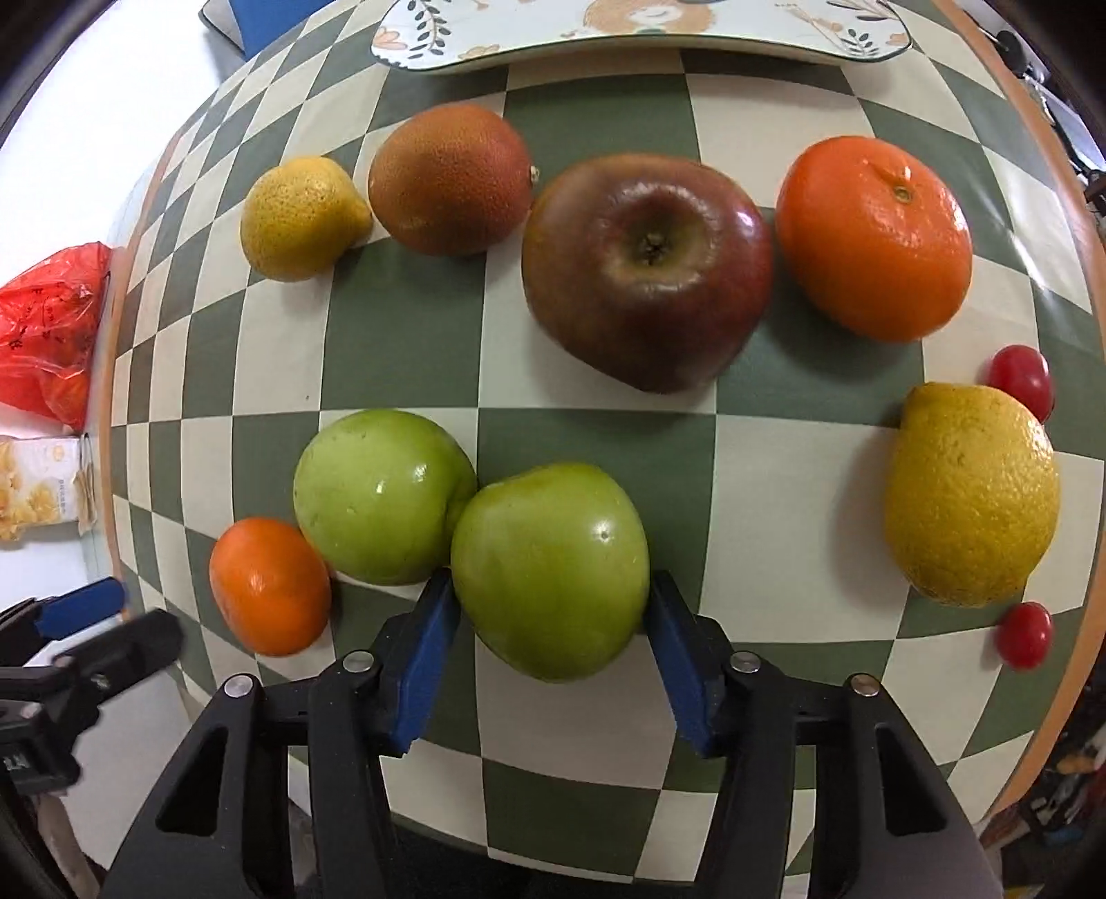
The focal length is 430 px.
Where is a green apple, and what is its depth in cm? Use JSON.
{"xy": [551, 550], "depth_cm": 9.4}
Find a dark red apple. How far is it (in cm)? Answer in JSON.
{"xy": [647, 257], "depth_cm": 7.4}
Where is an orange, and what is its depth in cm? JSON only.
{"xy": [270, 585], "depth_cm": 13.0}
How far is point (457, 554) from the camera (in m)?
0.11
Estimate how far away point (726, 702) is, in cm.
6.9
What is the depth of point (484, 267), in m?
0.14
